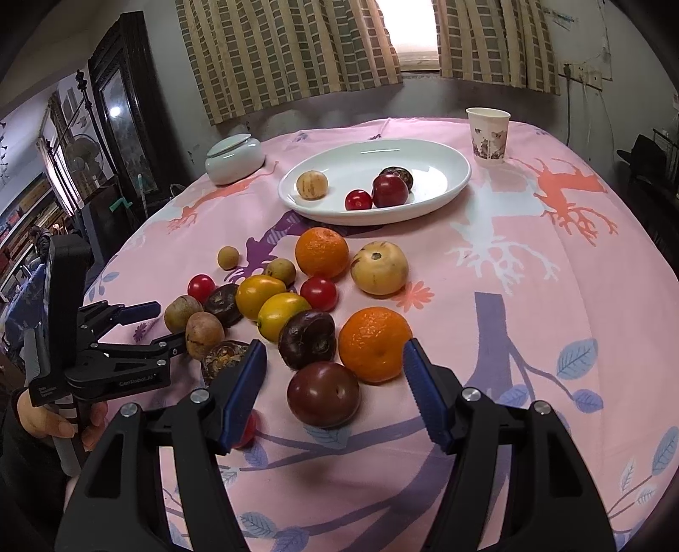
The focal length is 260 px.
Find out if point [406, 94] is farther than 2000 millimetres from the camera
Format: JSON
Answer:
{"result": false}
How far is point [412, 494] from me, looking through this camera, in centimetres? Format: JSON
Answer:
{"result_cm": 10.0}
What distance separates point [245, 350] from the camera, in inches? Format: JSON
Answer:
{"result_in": 6.8}
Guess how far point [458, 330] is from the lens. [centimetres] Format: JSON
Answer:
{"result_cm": 16.6}
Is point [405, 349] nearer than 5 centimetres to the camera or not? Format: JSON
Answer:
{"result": false}
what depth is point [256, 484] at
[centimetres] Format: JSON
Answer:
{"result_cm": 11.7}
